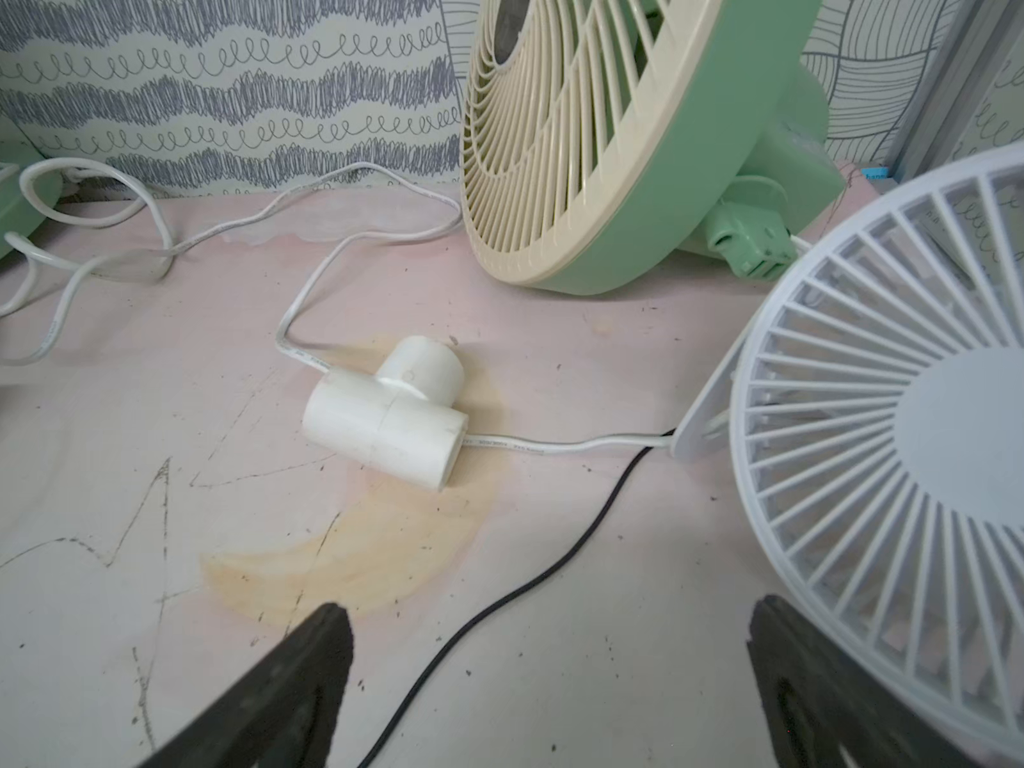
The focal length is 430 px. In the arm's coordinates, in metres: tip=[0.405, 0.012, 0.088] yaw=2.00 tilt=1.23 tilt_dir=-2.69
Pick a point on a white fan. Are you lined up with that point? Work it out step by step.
White fan: at (950, 366)
Spot straight below the gripper: (557, 691)
Offset right in the image ≈ 0.099 m
Offset up in the image ≈ 0.046 m
Image right, in the arm's axes = (cos(yaw), sin(yaw)) = (cos(2.00), sin(2.00)) = (-0.416, 0.909)
Image up, in the arm's axes = (-sin(yaw), cos(yaw)) = (-0.909, -0.416)
Move = offset right · image right + offset up · image up = 0.099 · (-0.416, 0.909) + 0.046 · (-0.909, -0.416) = (-0.083, 0.071) m
Target = tip + move = (0.405, 0.012) + (-0.083, 0.071) = (0.322, 0.083) m
Length of the move = √((-0.083)² + 0.071²) = 0.109 m
Lined up (within 0.02 m)? 0.109 ≥ 0.02, so no
